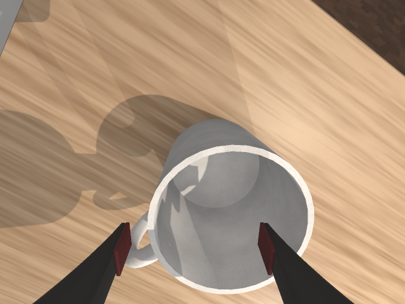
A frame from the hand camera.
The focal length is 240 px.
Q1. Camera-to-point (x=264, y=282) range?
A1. 0.125 metres

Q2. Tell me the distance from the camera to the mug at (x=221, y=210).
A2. 0.207 metres

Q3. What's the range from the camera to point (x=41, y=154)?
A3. 0.199 metres

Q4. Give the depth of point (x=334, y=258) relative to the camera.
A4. 0.235 metres

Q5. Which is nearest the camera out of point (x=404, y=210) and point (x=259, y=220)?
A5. point (x=259, y=220)

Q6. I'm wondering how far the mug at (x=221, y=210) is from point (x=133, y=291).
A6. 0.126 metres

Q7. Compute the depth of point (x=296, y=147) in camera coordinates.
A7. 0.205 metres

